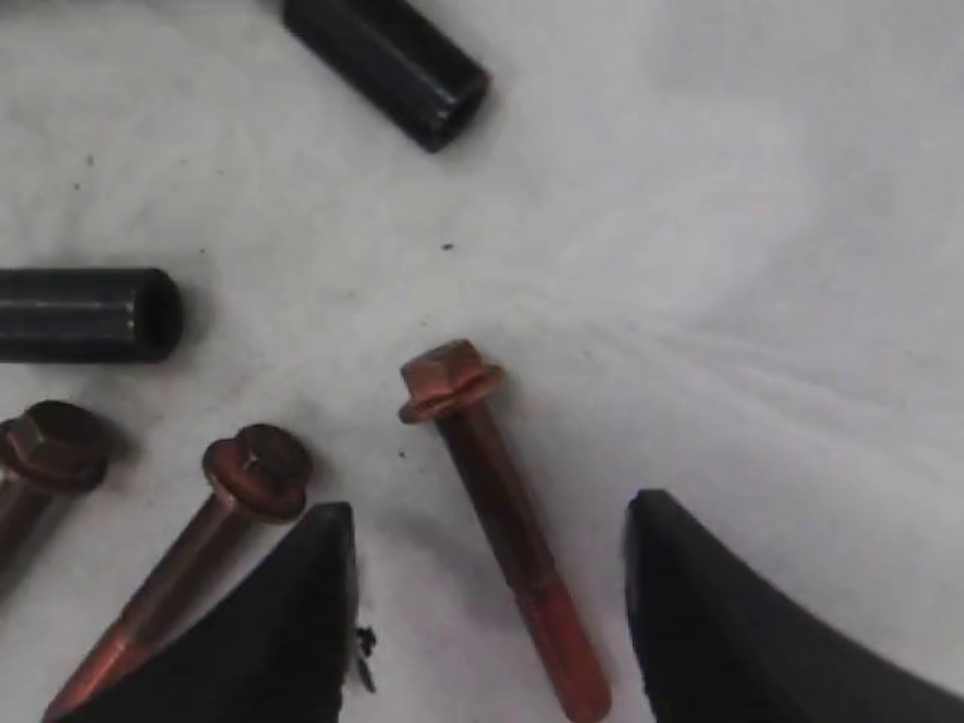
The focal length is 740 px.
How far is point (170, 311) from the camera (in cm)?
13.2
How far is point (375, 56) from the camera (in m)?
0.122
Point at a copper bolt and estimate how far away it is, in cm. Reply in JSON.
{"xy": [449, 380], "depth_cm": 12.7}
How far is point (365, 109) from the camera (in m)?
0.129
